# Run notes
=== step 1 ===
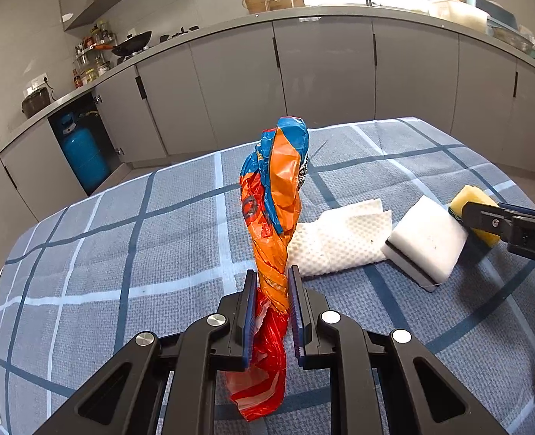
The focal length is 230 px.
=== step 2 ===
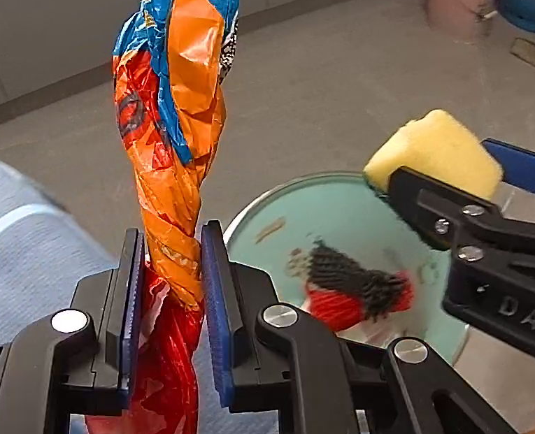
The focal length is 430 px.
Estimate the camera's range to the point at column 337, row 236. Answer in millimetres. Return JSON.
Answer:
{"value_mm": 460}
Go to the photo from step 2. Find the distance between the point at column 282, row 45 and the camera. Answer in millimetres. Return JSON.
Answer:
{"value_mm": 1237}
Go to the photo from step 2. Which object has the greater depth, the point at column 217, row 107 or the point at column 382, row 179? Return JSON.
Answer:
{"value": "point at column 382, row 179"}
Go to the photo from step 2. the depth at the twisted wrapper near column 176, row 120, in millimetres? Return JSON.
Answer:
{"value_mm": 109}
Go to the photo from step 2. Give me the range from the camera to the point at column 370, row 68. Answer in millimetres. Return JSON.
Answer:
{"value_mm": 1170}
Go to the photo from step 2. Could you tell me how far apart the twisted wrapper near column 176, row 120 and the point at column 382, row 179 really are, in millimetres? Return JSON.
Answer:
{"value_mm": 103}
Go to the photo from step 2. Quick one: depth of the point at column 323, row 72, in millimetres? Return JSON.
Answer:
{"value_mm": 1160}
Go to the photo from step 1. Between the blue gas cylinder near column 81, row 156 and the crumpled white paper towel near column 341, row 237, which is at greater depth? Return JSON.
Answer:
{"value": "blue gas cylinder"}
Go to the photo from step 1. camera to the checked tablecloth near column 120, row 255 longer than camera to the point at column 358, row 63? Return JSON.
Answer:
{"value": false}
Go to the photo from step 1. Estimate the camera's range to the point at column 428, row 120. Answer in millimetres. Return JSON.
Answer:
{"value_mm": 863}
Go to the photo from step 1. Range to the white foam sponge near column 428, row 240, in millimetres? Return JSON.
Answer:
{"value_mm": 133}
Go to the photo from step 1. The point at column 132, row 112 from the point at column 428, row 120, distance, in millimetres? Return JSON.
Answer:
{"value_mm": 1676}
